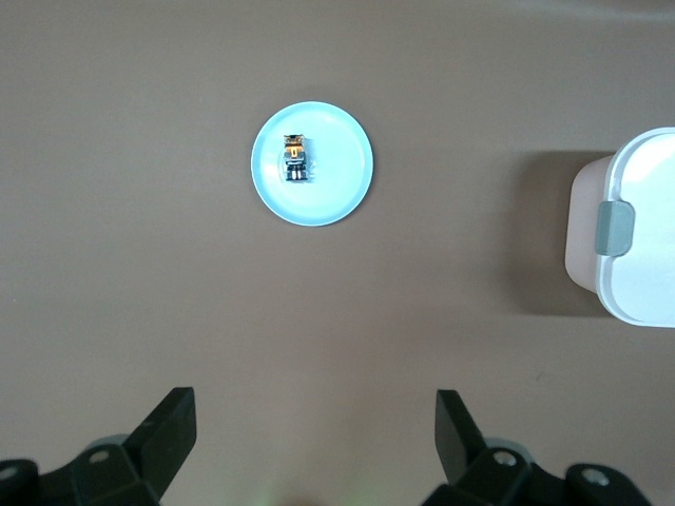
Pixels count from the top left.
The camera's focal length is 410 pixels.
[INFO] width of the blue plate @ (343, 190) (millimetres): 186
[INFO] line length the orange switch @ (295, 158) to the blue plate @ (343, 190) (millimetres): 88
